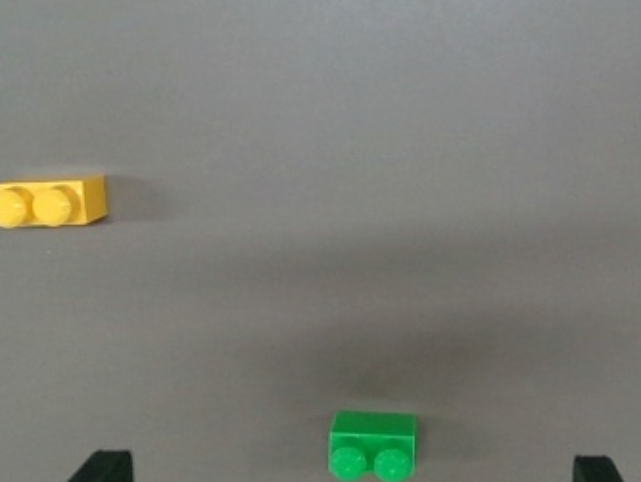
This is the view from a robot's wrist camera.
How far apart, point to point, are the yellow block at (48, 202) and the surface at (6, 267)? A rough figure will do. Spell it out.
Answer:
One hundred one millimetres.
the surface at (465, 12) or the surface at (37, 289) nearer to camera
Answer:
The surface at (465, 12).
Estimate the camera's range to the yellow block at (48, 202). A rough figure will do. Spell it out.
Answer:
Five hundred twenty-eight millimetres.
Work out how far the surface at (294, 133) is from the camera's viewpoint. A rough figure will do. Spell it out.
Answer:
Five hundred forty-eight millimetres.
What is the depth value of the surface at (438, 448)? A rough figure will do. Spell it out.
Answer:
Five hundred eighty-seven millimetres.
